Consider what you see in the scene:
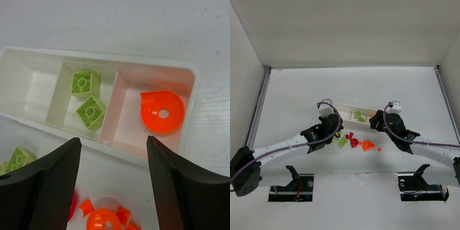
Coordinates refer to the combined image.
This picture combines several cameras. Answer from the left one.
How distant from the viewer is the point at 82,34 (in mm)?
305

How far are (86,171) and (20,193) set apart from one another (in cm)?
20.6

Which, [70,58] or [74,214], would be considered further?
[74,214]

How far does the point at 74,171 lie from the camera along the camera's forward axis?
0.128m

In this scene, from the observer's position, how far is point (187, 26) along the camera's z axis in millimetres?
233

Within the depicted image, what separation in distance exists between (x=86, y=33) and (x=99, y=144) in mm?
199

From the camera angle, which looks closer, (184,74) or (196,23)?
(184,74)

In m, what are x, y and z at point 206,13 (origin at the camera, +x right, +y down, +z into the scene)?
(0.112, -0.124, 0.226)

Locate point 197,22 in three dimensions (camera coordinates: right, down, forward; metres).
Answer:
(0.101, -0.113, 0.229)

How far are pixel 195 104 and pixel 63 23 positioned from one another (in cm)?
25.7

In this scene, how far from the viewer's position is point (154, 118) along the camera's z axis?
0.214 meters

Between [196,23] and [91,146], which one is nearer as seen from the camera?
[91,146]

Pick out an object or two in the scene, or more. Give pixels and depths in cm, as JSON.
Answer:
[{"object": "long white tray", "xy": [23, 72], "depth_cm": 32.0}]

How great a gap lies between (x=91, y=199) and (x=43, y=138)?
122mm

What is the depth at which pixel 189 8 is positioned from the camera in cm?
23.6

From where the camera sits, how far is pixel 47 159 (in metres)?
0.099

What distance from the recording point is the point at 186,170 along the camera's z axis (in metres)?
0.079

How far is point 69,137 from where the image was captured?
0.668 ft
